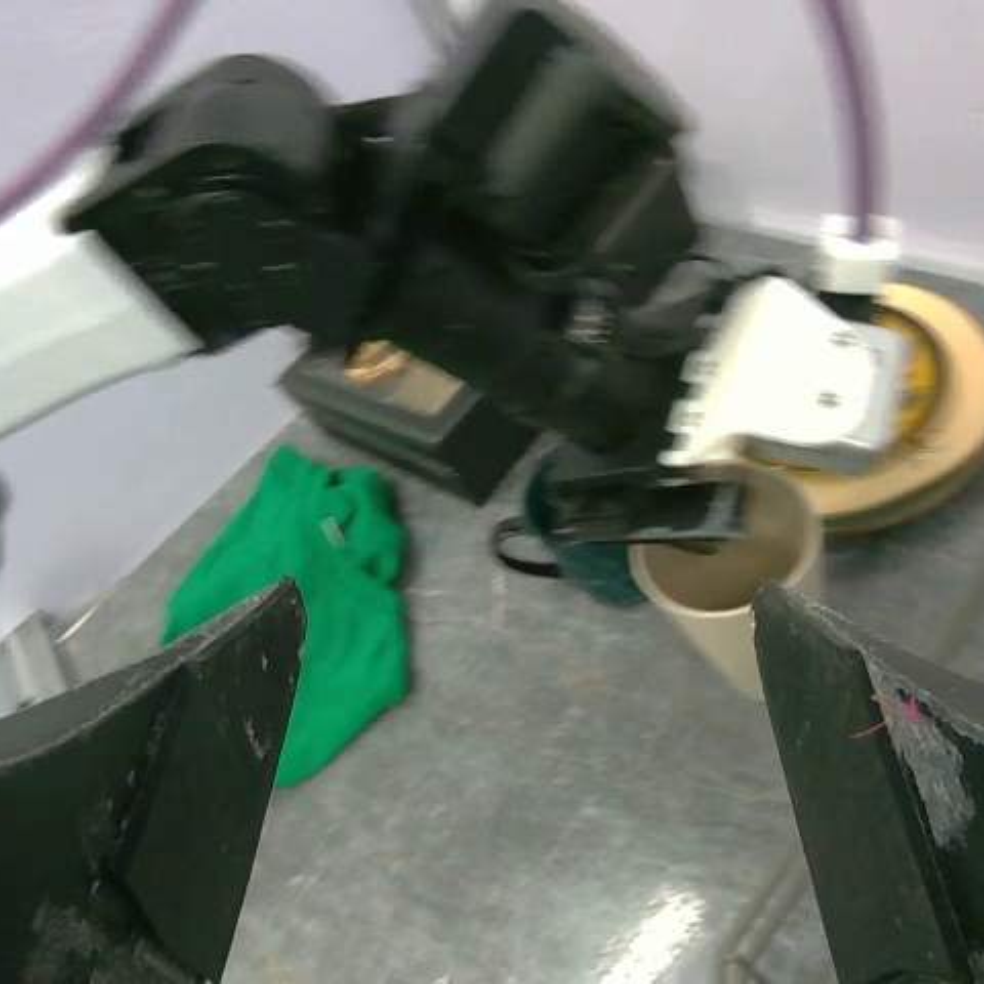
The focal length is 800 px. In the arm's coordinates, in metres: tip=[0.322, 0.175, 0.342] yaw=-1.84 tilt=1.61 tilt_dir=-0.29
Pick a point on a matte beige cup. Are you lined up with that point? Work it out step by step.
Matte beige cup: pixel (702, 593)
Where the gripper would land if lowered straight down: (800, 974)
Gap right in the image ≈ -0.006 m
Gap up in the image ≈ 0.182 m
Image right, in the arm's axes = (cos(yaw), sin(yaw)) = (cos(-1.84), sin(-1.84)) = (-0.266, -0.964)
Image up, in the arm's axes = (-sin(yaw), cos(yaw)) = (0.964, -0.266)
Move = gap right × image right + gap up × image up = -0.006 × (-0.266, -0.964) + 0.182 × (0.964, -0.266) = (0.177, -0.043) m
Goal = tip + move = (0.322, 0.175) + (0.177, -0.043) = (0.499, 0.132) m
Length of the move = √(0.177² + (-0.043)²) = 0.182 m
Lined up (within 0.02 m)? 0.182 ≥ 0.02, so no
